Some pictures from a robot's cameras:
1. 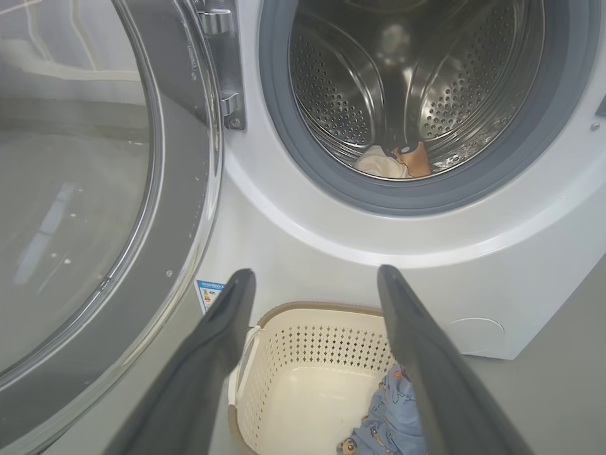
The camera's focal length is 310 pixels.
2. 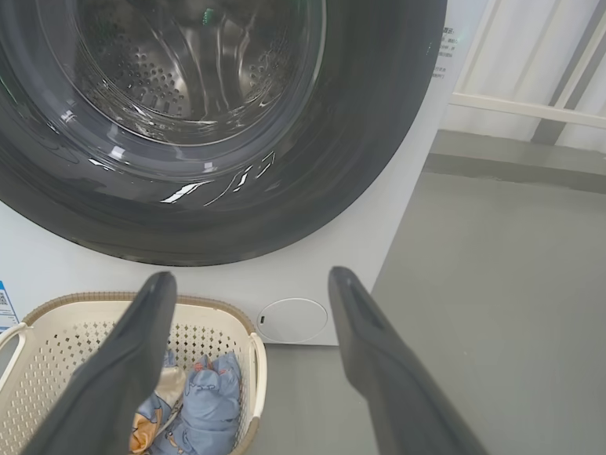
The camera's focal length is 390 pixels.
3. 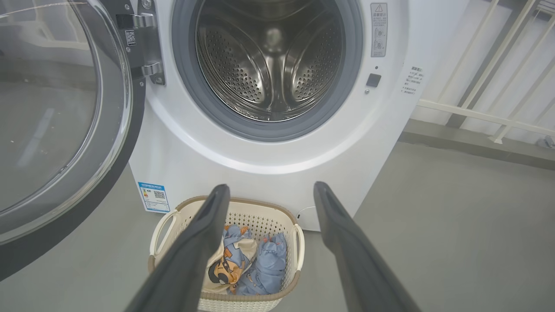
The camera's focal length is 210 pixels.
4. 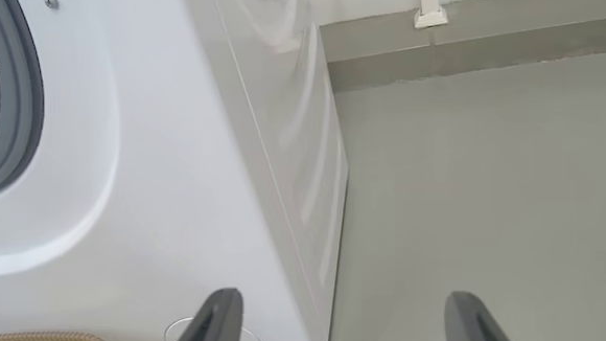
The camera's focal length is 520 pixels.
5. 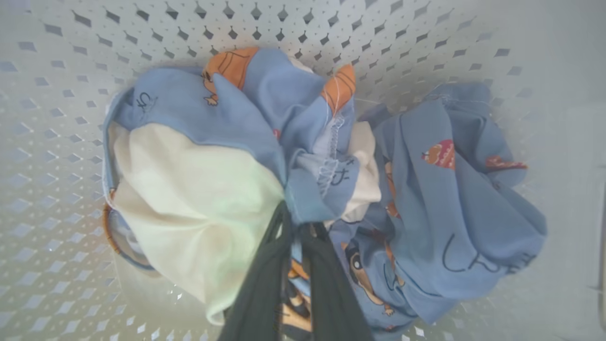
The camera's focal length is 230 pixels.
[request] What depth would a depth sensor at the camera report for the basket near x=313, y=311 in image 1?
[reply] Roughly 495 mm.
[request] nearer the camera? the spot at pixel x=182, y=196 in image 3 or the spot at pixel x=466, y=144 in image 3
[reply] The spot at pixel x=182, y=196 in image 3 sits closer.
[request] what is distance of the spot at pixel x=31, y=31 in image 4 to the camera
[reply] Estimated at 386 mm.
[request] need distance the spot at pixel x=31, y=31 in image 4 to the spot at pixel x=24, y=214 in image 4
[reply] About 187 mm, straight-line.
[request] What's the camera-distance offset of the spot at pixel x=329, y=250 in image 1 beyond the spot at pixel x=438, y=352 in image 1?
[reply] It's 370 mm farther away.
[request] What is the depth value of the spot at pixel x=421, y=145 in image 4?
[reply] Roughly 919 mm from the viewpoint.
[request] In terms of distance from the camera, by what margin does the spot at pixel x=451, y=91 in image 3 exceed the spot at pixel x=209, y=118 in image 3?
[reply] Just about 763 mm.
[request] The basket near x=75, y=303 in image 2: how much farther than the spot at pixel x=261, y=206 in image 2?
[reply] Looks like 69 mm.
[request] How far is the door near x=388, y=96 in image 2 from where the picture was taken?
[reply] Depth: 352 mm.
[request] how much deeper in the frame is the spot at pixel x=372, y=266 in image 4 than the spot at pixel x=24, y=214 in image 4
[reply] 209 mm more distance.
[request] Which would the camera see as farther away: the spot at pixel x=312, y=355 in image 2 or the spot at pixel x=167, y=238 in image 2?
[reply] The more distant is the spot at pixel x=312, y=355 in image 2.
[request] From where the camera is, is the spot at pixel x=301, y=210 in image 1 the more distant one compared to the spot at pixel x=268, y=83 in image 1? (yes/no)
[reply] yes
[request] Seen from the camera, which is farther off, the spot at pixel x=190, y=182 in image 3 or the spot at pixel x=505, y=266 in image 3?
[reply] The spot at pixel x=505, y=266 in image 3, by depth.
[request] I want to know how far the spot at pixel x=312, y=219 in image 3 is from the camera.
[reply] It's 605 mm away.
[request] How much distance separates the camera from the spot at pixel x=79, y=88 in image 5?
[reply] 115 mm, roughly.
